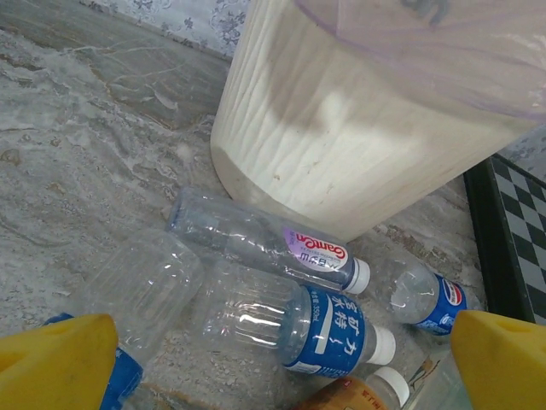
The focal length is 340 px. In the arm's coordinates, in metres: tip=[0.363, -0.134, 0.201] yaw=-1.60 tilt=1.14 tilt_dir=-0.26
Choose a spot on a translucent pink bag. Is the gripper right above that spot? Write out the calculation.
Translucent pink bag: at (474, 50)
Spot straight below the gripper: (163, 402)
Offset right in the picture ≈ 0.068 m
Offset up in the picture ≈ 0.114 m
Picture right, in the arm's axes = (cos(yaw), sin(yaw)) = (cos(-1.60), sin(-1.60)) = (-0.029, -1.000)
Picture up, in the arm's axes = (-sin(yaw), cos(yaw)) = (1.000, -0.029)
Move = offset right × picture right + offset up × picture up = 0.068 × (-0.029, -1.000) + 0.114 × (1.000, -0.029) = (0.112, -0.071) m
Target = tip + move = (0.363, -0.134) + (0.112, -0.071) = (0.475, -0.205) m
Length of the move = √(0.112² + (-0.071)²) = 0.133 m
Lined up (within 0.02 m)? 0.133 ≥ 0.02, so no
